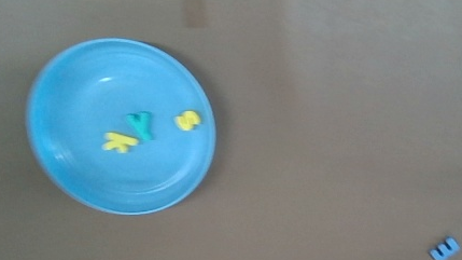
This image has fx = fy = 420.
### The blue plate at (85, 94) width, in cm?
The breadth of the blue plate at (85, 94) is about 20.1cm.

